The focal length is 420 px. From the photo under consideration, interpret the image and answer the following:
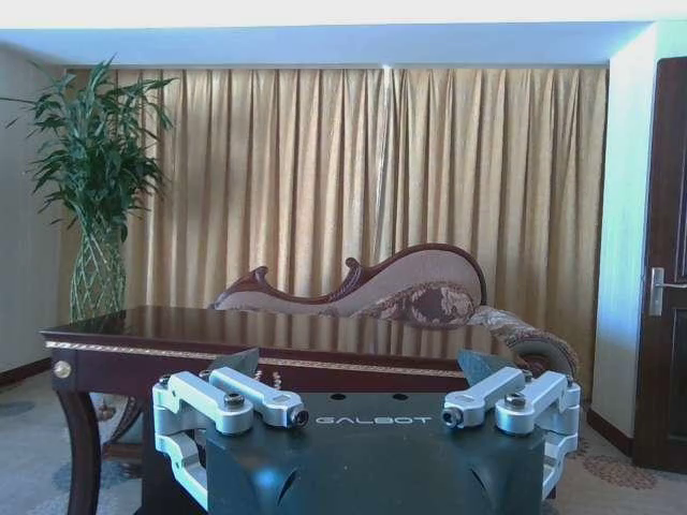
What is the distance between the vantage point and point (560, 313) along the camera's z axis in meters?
3.040

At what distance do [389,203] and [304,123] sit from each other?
877 millimetres

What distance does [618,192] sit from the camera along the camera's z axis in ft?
7.921

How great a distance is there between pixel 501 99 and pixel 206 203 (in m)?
2.334

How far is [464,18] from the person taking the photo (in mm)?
2227

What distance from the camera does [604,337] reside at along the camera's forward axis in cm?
249.2

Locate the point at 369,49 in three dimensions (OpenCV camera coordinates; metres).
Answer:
(0.195, -1.343, 2.660)

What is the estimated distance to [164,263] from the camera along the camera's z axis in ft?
10.780

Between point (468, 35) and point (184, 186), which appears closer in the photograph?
point (468, 35)

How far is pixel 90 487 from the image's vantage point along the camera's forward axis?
3.661 feet

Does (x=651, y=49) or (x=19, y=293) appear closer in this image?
(x=651, y=49)

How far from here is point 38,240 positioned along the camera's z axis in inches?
122.95

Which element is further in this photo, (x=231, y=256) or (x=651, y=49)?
(x=231, y=256)

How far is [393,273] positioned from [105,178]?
1.831 metres

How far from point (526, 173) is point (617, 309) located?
1.156 m

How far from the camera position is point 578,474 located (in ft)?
6.485

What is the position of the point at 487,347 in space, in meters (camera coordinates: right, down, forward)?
(0.382, 0.223, 1.077)

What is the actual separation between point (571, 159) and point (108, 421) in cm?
346.8

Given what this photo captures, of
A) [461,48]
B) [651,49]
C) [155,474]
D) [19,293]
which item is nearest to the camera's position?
[155,474]

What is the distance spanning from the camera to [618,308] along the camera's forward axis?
235.6cm

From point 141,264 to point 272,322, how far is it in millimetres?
2424

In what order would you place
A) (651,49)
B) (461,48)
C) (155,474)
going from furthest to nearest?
1. (461,48)
2. (651,49)
3. (155,474)

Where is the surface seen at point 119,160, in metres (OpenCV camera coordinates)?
(-1.264, -0.578, 2.402)
